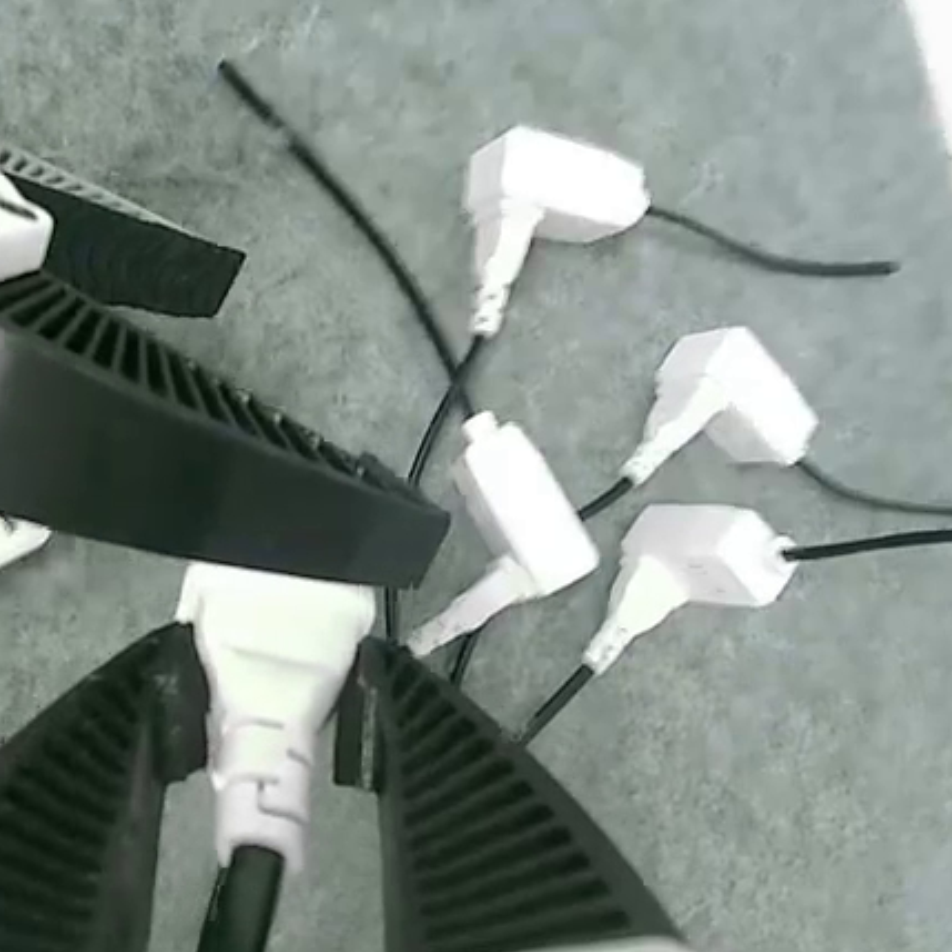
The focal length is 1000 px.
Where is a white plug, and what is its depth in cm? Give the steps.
Location: (720, 385)
Edges: (705, 332), (719, 447)
Apparent span = sqrt((719 - 705)**2 + (447 - 332)**2) = 116 px
Actual span ~ 3.9 cm
Depth = focal length * actual span / apparent span = 1000 * 3.9 / 116 = 33.6 cm
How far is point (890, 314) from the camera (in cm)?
39.2
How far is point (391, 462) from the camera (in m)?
0.309
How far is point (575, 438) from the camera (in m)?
0.336
